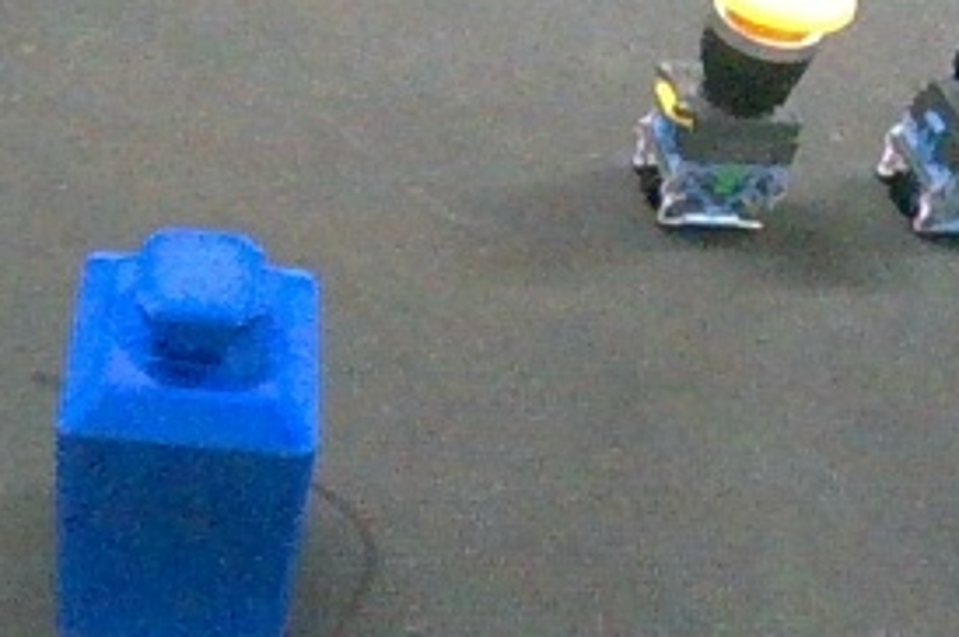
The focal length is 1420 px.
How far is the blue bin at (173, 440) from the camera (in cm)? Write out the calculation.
Physical span ~ 4.5 cm
Edges: (56, 434), (315, 449)
Span in the image = sqrt((315 - 56)**2 + (449 - 434)**2) = 259 px
Distance from the camera = focal length * physical span / span in the image = 1420 * 4.5 / 259 = 24.7 cm
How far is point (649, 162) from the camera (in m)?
0.424
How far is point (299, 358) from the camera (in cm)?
25.7
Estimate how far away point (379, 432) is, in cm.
34.3
